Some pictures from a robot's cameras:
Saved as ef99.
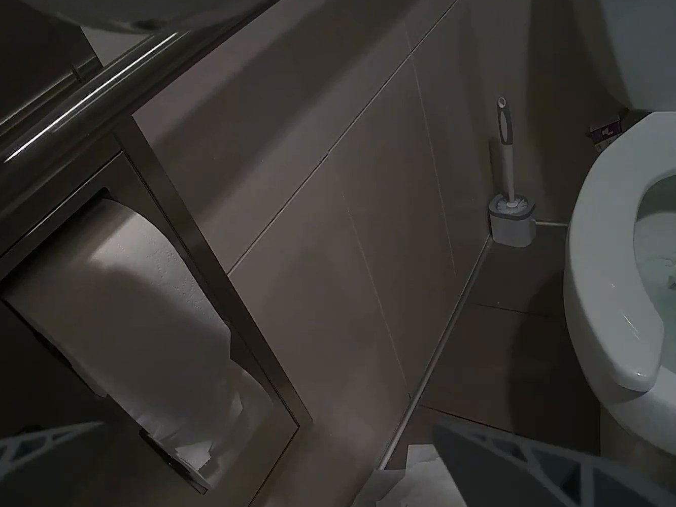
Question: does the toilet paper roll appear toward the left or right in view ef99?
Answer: Left

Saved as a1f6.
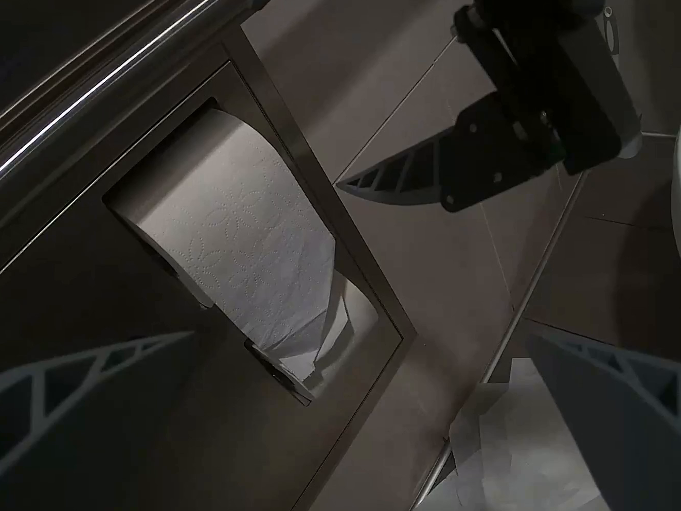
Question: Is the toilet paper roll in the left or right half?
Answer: Left

